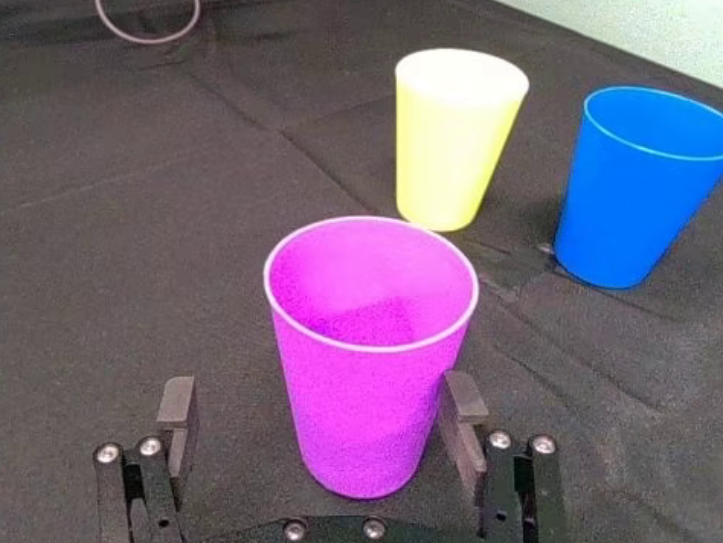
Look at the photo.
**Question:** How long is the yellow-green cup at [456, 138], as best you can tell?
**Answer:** Around 9.6 cm.

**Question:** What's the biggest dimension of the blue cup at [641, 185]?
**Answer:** Around 9.4 cm.

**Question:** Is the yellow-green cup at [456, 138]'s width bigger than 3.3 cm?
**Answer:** Yes.

